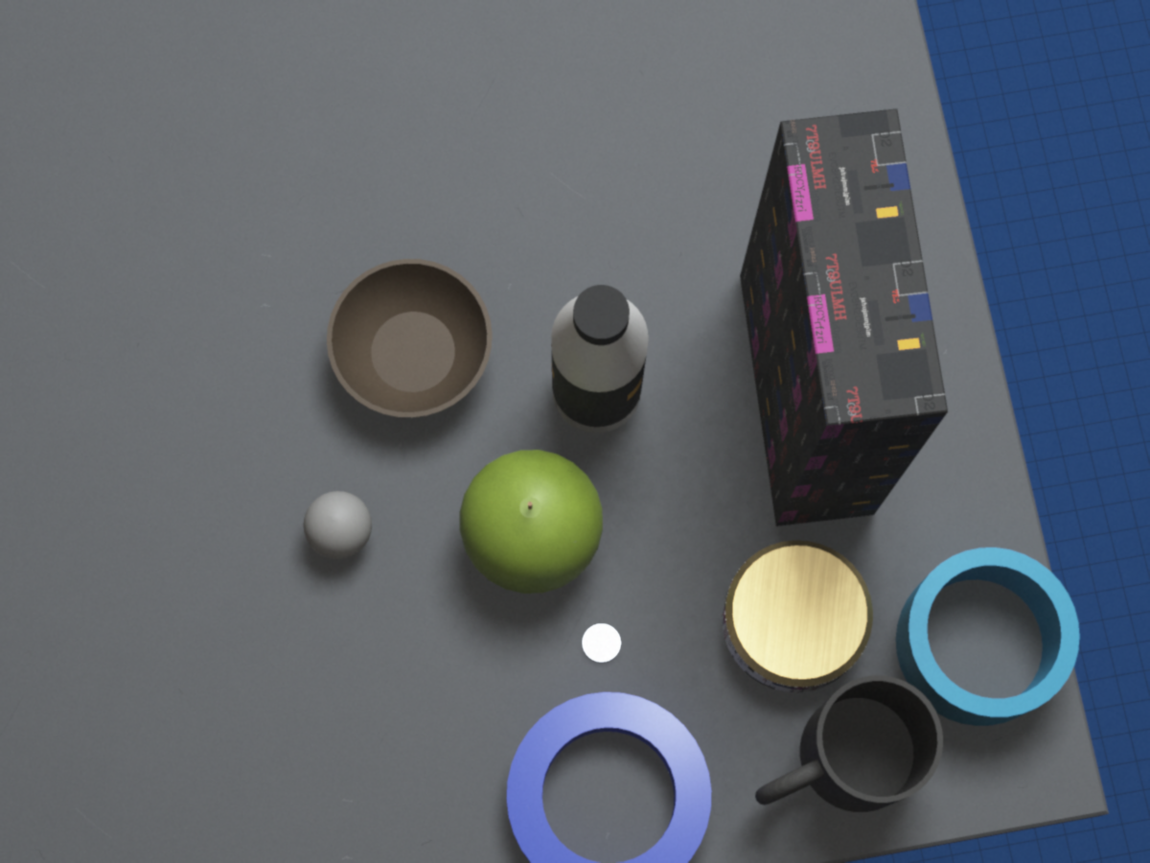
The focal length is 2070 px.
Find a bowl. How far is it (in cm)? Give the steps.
Position in the image: (409, 338)
Edges: (327, 338), (491, 338)
Span in the image = 491 - 327 = 164 px
Real span ≈ 9.7 cm
Depth = focal length * real span / span in the image = 2070 * 9.7 / 164 = 122.4 cm
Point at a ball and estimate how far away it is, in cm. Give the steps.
Position in the image: (337, 524)
Edges: (314, 549), (362, 501)
Span in the image = sqrt((362 - 314)^2 + (549 - 501)^2) = 68 px
Real span ≈ 3.9 cm
Depth = focal length * real span / span in the image = 2070 * 3.9 / 68 = 118.7 cm
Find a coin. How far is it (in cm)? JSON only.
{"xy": [601, 642], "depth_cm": 121.4}
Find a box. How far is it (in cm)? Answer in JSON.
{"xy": [839, 318], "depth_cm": 100.8}
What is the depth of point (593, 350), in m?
1.12
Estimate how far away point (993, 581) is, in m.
1.22
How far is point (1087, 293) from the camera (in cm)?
225.9
